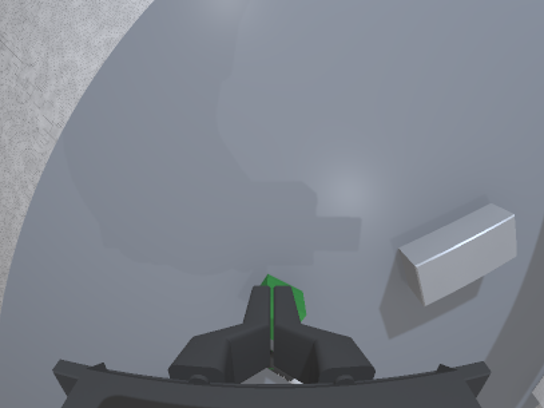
Prompt: how far left-right is the block located at x=459, y=253 relative to the hand
A: left by 9 cm B: right by 9 cm
Response: B

Prompt: Is the spot at x=153, y=28 left or right of the robot hand?
A: right B: left
Response: B

Prompt: Relative to the gripper's current aim, how far over and up or down is the spot at x=134, y=327?
A: right by 9 cm; down by 4 cm B: right by 9 cm; up by 4 cm C: left by 9 cm; down by 4 cm D: left by 9 cm; up by 4 cm
Response: C

Prompt: How far is the block located at x=459, y=253 from where the picture was taken?
A: 12 cm B: 3 cm C: 6 cm D: 24 cm
Response: A

Prompt: How far away from the viewer does the spot at x=153, y=28 sit?
A: 10 cm B: 5 cm
Response: A

Prompt: Vertically, in the tool's frame, how far is it from the tool tip's line to the spot at x=153, y=28?
A: up by 12 cm B: down by 12 cm
Response: A

Prompt: Does aligning the hand with the spot at x=472, y=357 involve moving right?
A: No B: Yes
Response: B

